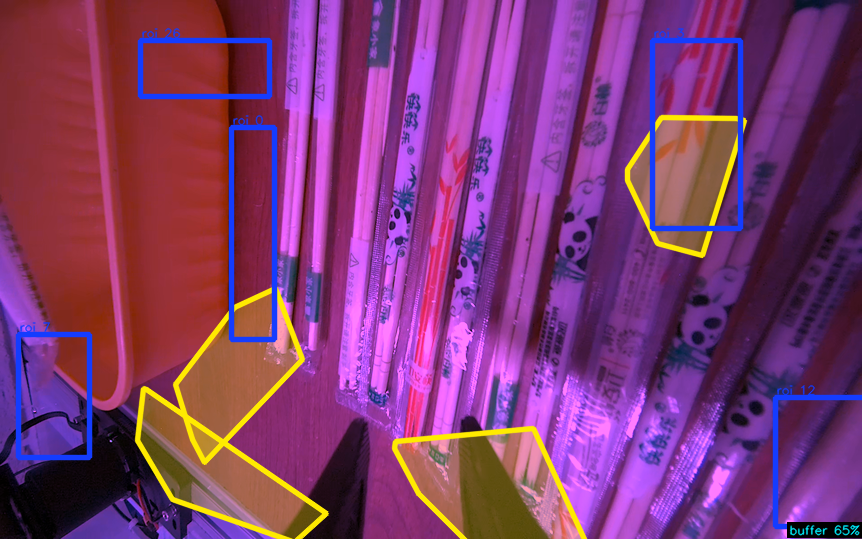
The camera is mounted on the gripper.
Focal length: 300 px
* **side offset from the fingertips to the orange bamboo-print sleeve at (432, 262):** 4 mm right
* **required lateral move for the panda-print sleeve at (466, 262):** Right
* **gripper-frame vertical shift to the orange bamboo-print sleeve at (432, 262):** 31 mm up
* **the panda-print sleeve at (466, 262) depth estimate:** 127 mm
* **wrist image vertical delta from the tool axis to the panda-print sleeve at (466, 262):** 33 mm up
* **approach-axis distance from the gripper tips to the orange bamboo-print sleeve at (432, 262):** 57 mm
